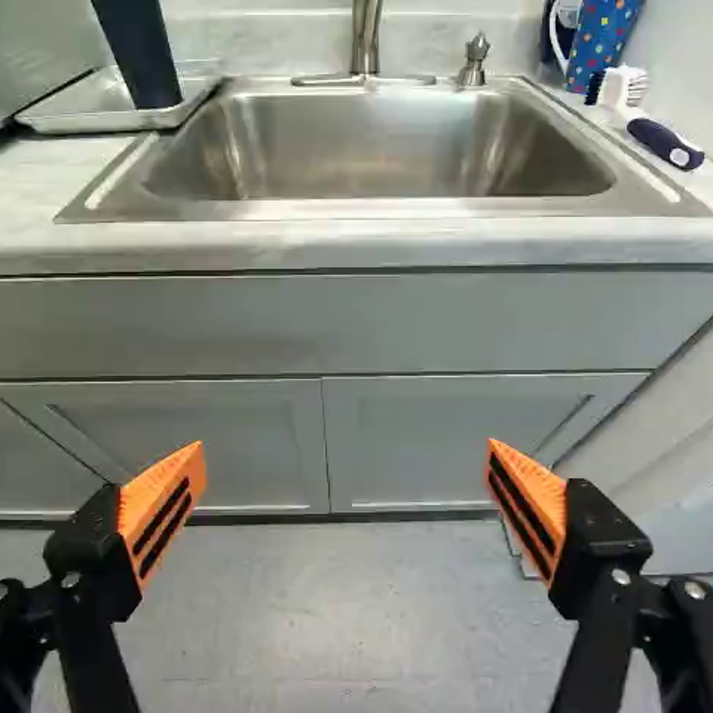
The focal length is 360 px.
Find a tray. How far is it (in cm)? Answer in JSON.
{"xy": [109, 100], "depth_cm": 60.8}
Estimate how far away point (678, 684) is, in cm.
8.8
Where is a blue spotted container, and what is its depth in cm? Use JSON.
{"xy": [606, 21], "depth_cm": 51.0}
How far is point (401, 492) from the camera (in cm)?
81.5
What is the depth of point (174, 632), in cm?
82.1
